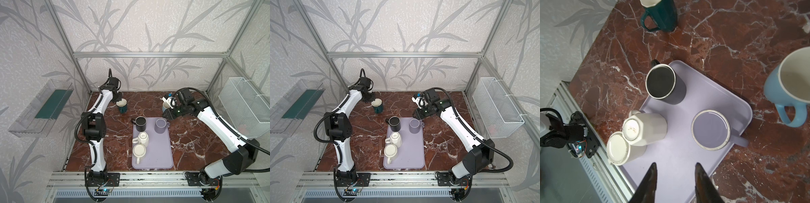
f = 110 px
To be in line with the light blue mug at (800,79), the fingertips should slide 25.4 centimeters right.
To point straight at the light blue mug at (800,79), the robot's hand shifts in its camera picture up.
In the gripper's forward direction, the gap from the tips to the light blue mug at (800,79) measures 16.5 centimeters.
